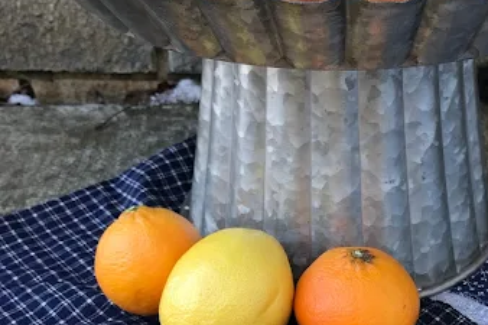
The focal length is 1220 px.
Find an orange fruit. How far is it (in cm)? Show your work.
Pixel: (355, 302)
Edge pixels: (295, 304), (419, 302)
Apparent span = √((419 − 295)² + (304 − 302)²) = 124 px
Actual span ≈ 6.2 cm
Depth = focal length × actual span / apparent span = 1220 × 6.2 / 124 = 61.0 cm
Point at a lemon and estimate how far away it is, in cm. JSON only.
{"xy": [225, 301], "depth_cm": 60.1}
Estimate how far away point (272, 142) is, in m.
0.65
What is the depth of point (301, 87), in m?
0.63
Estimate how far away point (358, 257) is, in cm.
61.4
